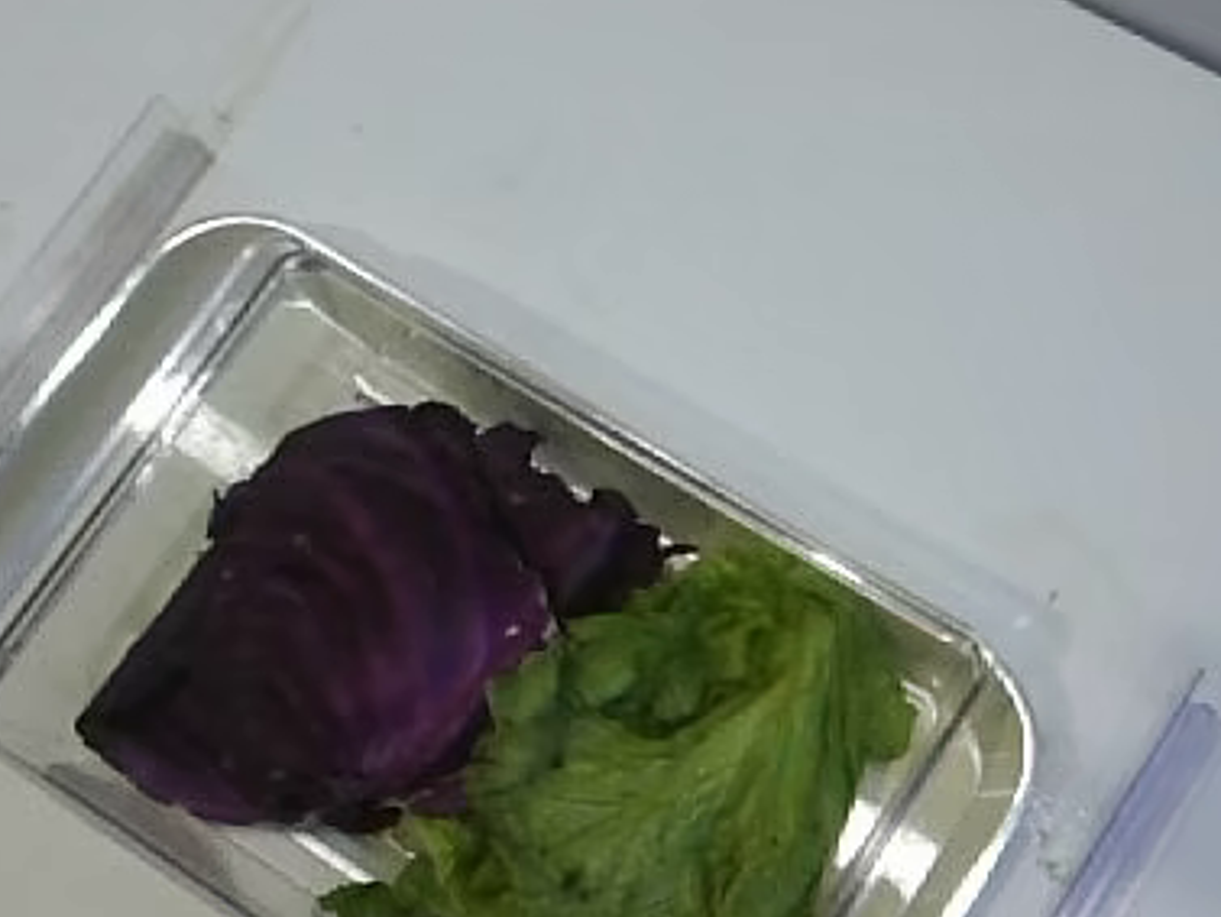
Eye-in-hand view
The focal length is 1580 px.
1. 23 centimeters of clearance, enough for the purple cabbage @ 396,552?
yes
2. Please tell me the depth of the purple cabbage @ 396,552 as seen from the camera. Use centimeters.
35.8 centimeters
